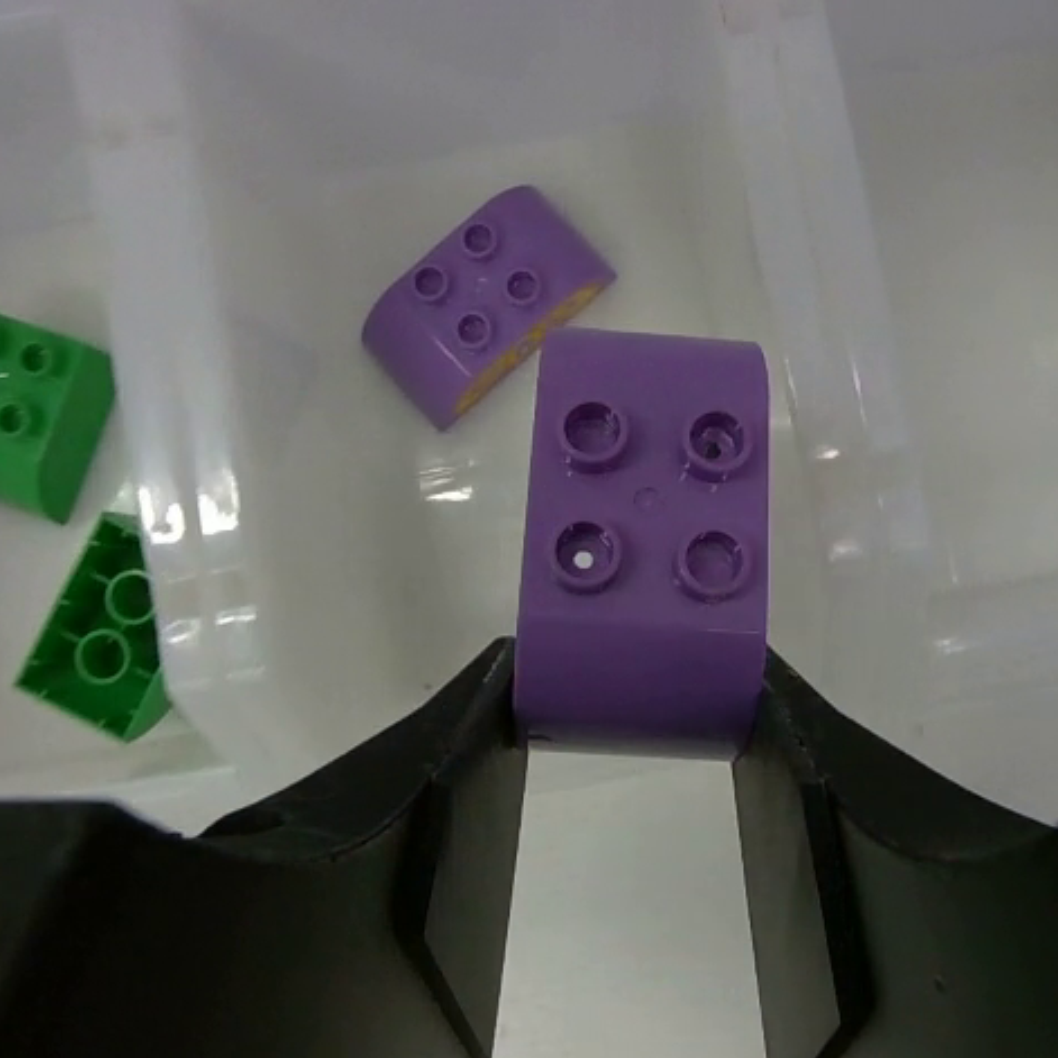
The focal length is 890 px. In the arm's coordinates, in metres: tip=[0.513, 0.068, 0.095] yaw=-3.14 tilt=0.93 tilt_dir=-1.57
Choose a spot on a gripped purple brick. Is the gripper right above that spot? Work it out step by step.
Gripped purple brick: pixel (641, 540)
Where the gripper would land: (628, 659)
Error right in the picture ≈ 0.002 m
Error up in the picture ≈ 0.018 m
Picture right, in the arm's axes = (cos(yaw), sin(yaw)) = (cos(-3.14), sin(-3.14)) = (-1.000, -0.002)
Picture up, in the arm's axes = (-sin(yaw), cos(yaw)) = (0.002, -1.000)
Move = error right * picture right + error up * picture up = 0.002 * (-1.000, -0.002) + 0.018 * (0.002, -1.000) = (-0.002, -0.018) m
Goal = tip + move = (0.513, 0.068) + (-0.002, -0.018) = (0.511, 0.050) m
Distance to move = sqrt((-0.002)^2 + (-0.018)^2) = 0.018 m
Lined up (within 0.02 m)? 0.018 < 0.02, so yes
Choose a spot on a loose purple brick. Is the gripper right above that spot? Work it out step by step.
Loose purple brick: pixel (484, 304)
Where the gripper would land: (628, 659)
Error right in the picture ≈ -0.036 m
Error up in the picture ≈ 0.083 m
Picture right, in the arm's axes = (cos(yaw), sin(yaw)) = (cos(-3.14), sin(-3.14)) = (-1.000, -0.002)
Picture up, in the arm's axes = (-sin(yaw), cos(yaw)) = (0.002, -1.000)
Move = error right * picture right + error up * picture up = -0.036 * (-1.000, -0.002) + 0.083 * (0.002, -1.000) = (0.036, -0.083) m
Goal = tip + move = (0.513, 0.068) + (0.036, -0.083) = (0.549, -0.015) m
Distance to move = sqrt(0.036^2 + (-0.083)^2) = 0.090 m
Lined up (within 0.02 m)? 0.090 >= 0.02, so no
